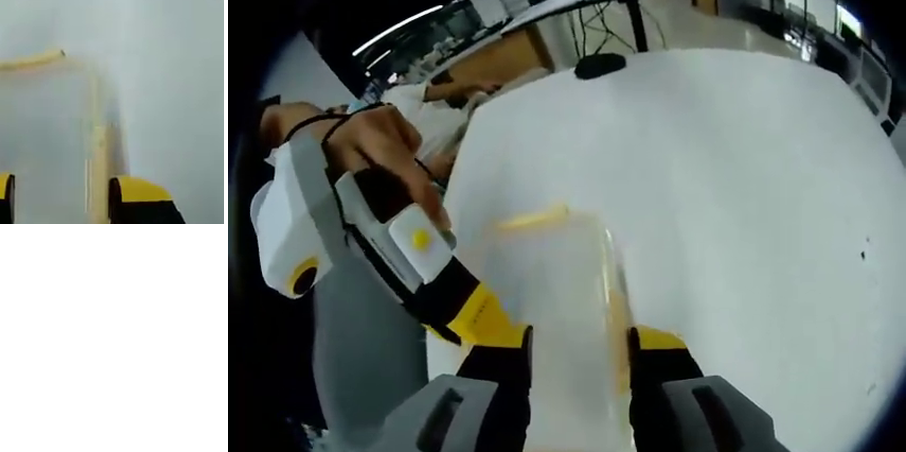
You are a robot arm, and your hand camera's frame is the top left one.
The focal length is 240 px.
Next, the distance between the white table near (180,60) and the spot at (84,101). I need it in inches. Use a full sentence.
The distance of the white table near (180,60) from the spot at (84,101) is about 3.9 inches.
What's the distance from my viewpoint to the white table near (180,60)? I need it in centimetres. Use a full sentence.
The range from the camera to the white table near (180,60) is 21.6 centimetres.
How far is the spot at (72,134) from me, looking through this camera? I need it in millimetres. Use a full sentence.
The spot at (72,134) lies at roughly 209 millimetres from the camera.
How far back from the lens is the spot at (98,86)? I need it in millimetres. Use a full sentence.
The z-distance from the camera to the spot at (98,86) is 224 millimetres.
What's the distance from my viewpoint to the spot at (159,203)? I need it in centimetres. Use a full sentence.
The camera is separated from the spot at (159,203) by 8.9 centimetres.
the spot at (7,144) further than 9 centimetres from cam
Yes
